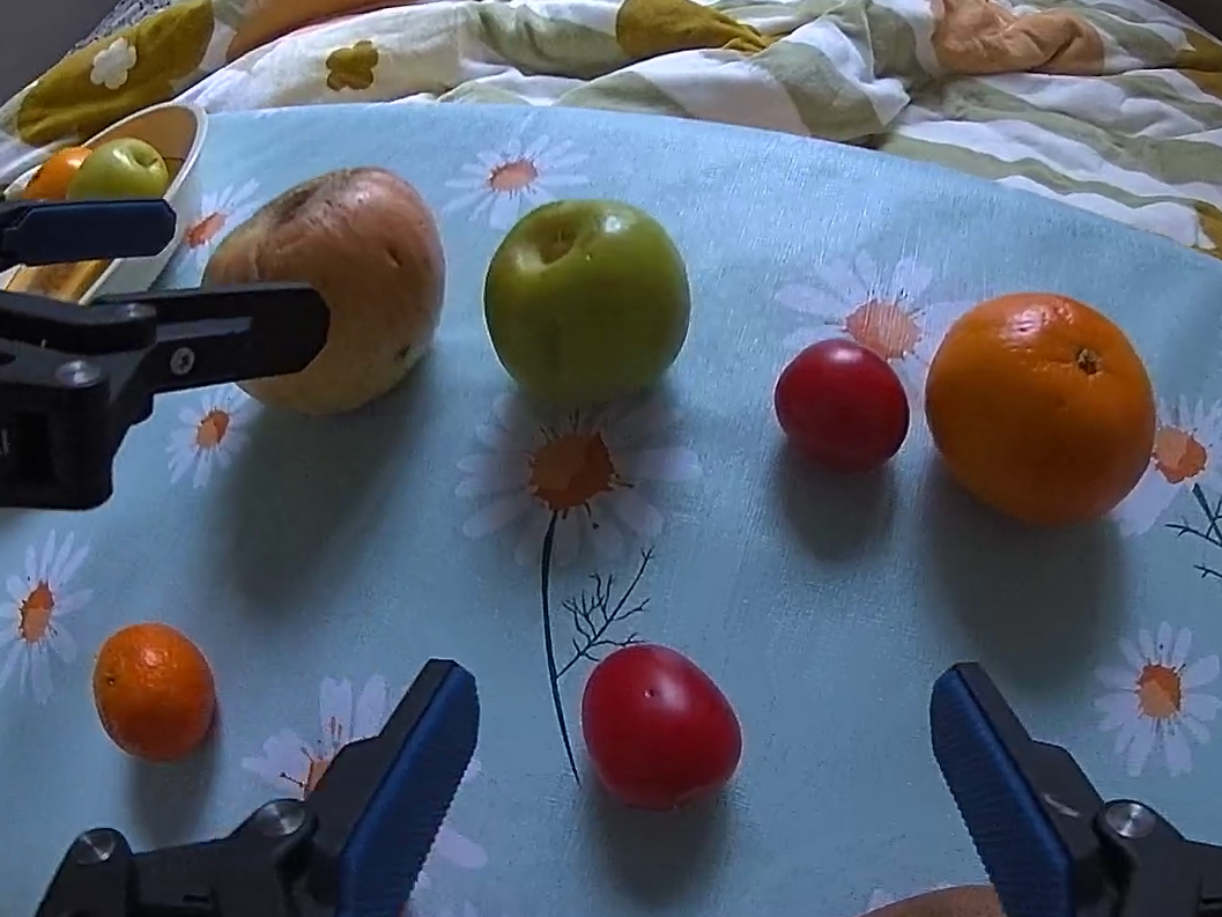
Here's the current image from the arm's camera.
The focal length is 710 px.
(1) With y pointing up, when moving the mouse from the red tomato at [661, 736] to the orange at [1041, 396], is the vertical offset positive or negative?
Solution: positive
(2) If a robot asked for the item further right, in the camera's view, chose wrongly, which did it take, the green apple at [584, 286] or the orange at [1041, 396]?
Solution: the green apple
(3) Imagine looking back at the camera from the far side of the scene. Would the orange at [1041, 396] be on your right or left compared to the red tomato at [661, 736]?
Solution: left
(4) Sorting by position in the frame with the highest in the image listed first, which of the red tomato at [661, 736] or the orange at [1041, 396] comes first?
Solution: the orange
